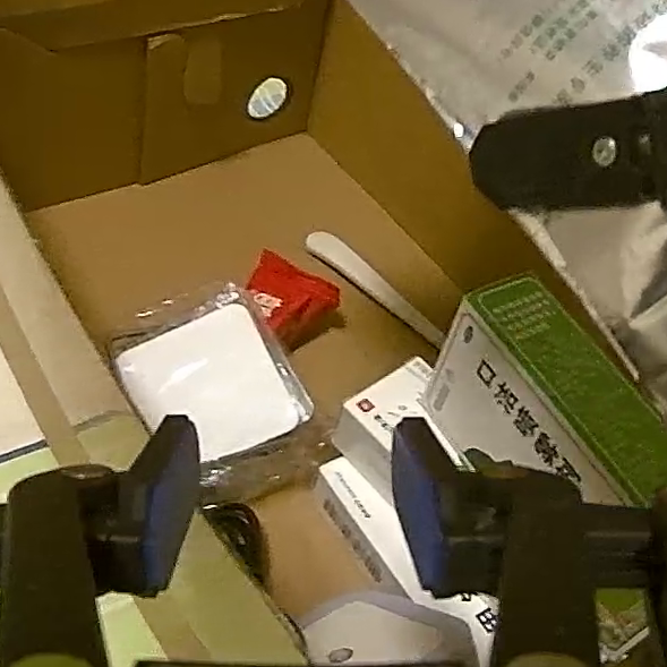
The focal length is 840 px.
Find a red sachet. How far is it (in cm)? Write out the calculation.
Location: (294, 298)
Edge pixels: (247, 283), (322, 322)
Size in the image = √((322 − 247)² + (322 − 283)²) = 85 px
True size ≈ 3.7 cm
Distance = focal length × true size ÷ size in the image = 840 × 3.7 ÷ 85 = 36.6 cm
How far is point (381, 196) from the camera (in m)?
0.451
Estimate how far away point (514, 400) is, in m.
0.245
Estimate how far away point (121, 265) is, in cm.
39.2
